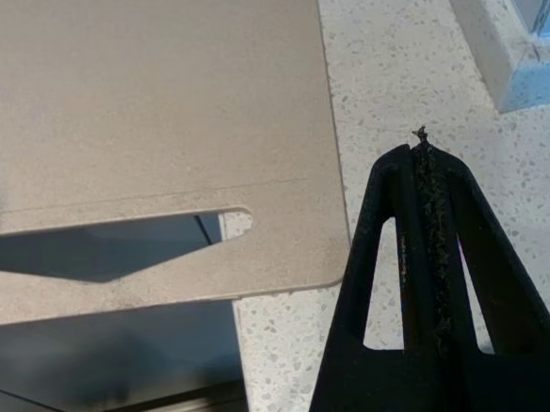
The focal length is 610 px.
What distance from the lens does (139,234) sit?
1.122ft

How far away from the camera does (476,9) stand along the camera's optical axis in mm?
342

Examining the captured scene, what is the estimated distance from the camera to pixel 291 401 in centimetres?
29.2

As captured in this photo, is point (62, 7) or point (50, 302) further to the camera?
point (62, 7)

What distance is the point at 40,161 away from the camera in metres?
0.365

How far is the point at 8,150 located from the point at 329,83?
0.622 feet

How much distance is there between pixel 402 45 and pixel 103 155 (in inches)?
7.61

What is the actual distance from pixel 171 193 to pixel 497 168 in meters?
0.183

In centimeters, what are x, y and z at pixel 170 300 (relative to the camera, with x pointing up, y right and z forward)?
(-4.7, -5.1, 31.5)

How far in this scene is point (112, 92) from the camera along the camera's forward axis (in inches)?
15.01

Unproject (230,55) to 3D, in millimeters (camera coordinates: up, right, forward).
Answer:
(94, -27, 385)

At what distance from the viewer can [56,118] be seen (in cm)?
37.7

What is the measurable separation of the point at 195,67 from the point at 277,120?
2.62 inches

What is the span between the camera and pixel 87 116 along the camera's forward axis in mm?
376

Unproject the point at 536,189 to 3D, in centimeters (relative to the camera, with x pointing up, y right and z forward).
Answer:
(0.9, 14.6, 32.5)

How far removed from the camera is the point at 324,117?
14.07 inches

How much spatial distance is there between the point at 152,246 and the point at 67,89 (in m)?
0.119

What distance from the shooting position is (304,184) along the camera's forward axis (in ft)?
1.111

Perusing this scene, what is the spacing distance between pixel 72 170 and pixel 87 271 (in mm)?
61
